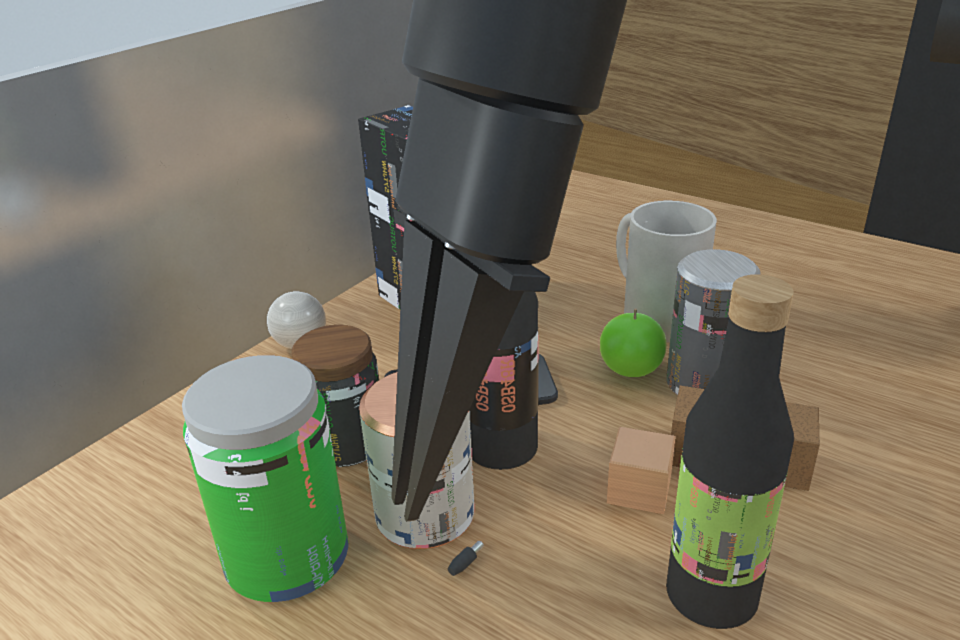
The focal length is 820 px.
Question: How far is the can seen at (702, 314) away from the bottle seen at (734, 465) (metres)?
Answer: ~0.235 m

Question: camera distance: the point at (371, 449) less than the mug seen at (660, 253)?
Answer: yep

Question: Tell me the distance from the viewpoint to the can seen at (702, 314). I need it in metres.
Answer: ~0.663 m

Question: What is the depth value of the bottle seen at (734, 465) (metres)?
Answer: ~0.448 m

Question: At what distance from the camera does the point at (535, 328) appear (metres)?
Answer: ~0.601 m

Question: More than 1 m between the camera and the ball seen at (294, 317)?
Answer: nope

